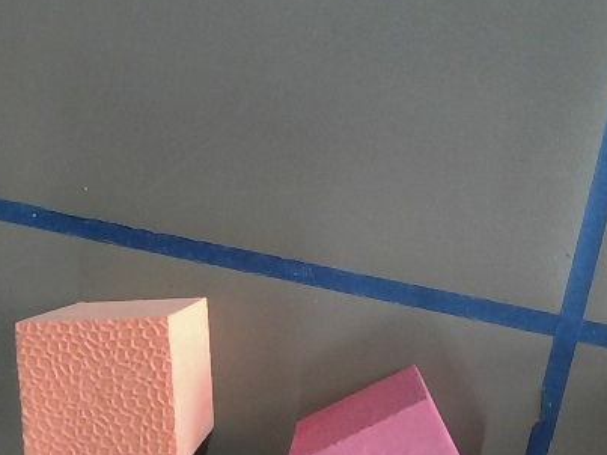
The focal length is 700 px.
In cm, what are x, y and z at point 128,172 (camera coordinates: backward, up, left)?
(-31.6, 2.5, 7.9)

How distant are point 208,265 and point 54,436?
0.317 ft

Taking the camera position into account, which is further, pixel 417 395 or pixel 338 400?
pixel 338 400

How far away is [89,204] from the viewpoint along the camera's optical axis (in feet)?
1.043

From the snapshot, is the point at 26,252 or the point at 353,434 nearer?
the point at 353,434

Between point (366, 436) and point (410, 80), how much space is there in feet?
0.497

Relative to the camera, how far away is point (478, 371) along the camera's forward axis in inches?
12.01

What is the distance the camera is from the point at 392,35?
0.305 metres

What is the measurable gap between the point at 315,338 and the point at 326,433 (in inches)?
1.96

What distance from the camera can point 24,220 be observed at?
12.62 inches

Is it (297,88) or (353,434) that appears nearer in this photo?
(353,434)

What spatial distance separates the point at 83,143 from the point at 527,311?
21.1cm

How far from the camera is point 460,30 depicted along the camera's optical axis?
303 millimetres

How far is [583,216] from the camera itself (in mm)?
300

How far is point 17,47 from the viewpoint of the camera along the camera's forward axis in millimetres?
319

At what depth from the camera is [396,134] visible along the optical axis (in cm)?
30.6

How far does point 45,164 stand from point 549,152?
223 millimetres

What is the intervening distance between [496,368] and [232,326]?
4.68 inches

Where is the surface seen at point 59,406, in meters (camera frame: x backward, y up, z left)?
(-0.259, -0.067, 0.092)

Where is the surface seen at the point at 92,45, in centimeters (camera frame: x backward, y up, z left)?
(-31.6, 8.1, 9.4)

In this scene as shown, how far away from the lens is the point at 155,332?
255 millimetres
